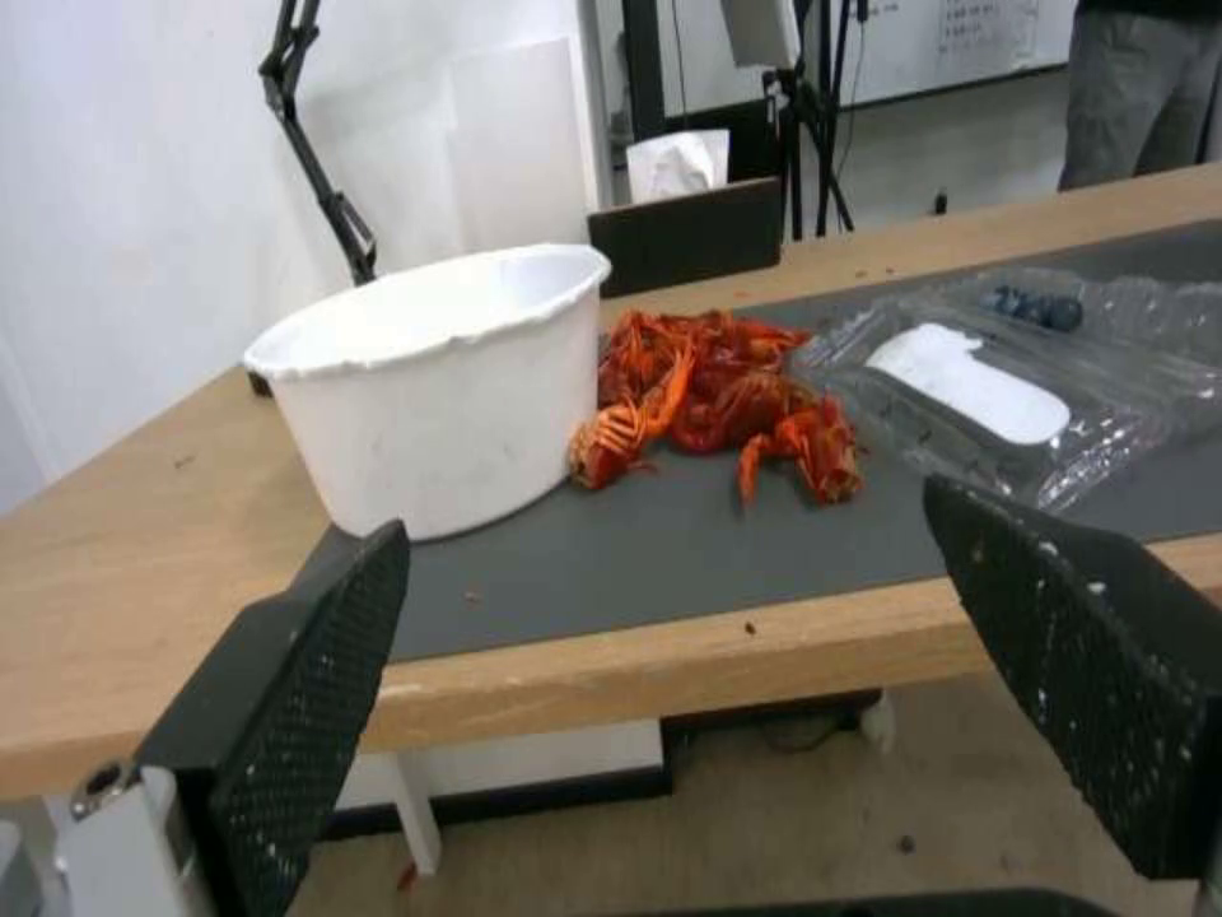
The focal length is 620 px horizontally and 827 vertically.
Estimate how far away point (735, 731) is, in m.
1.26
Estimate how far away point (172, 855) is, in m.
0.06
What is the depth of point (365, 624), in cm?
9.8
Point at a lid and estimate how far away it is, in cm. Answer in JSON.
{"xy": [974, 383], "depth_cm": 34.6}
